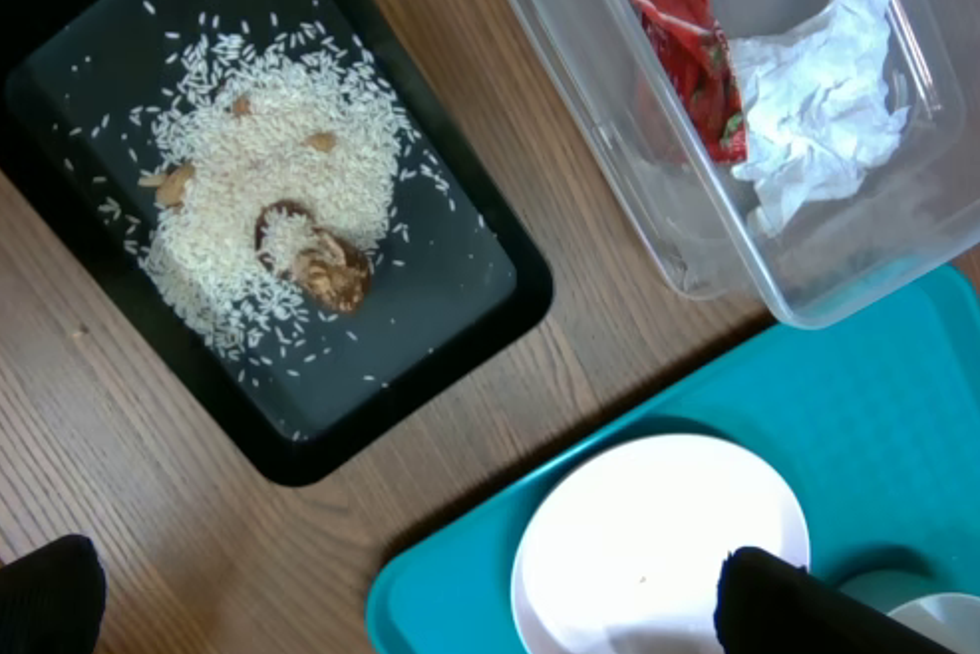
Which way should I jog the tool to line it up with the smaller white plate at column 678, row 499, left or right? Use a full sentence.
To reach the smaller white plate at column 678, row 499, the hand has to go right.
How far to the left or right of where the gripper is pointing is the black tray at column 454, row 303? In cm, please. Use a full sentence.
In the left-right direction, the black tray at column 454, row 303 is displaced from the claw by 2.2 cm right.
What left-right shift would put the TCP in line with the teal tray at column 873, row 404? In cm, please. Use a full sentence.
The arm's lateral step to align the jaws with the teal tray at column 873, row 404 is 28.7 cm right.
